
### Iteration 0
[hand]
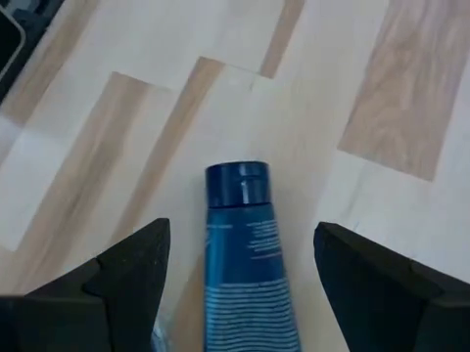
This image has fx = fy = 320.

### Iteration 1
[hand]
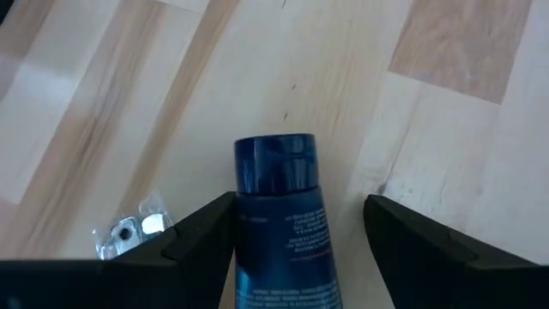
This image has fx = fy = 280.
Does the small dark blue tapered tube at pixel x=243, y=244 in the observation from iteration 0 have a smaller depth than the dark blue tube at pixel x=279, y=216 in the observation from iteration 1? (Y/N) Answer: N
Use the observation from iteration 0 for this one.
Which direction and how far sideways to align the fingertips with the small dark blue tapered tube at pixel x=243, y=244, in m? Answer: right: 0.002 m
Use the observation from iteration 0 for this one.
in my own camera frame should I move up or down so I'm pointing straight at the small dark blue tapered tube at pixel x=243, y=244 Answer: down
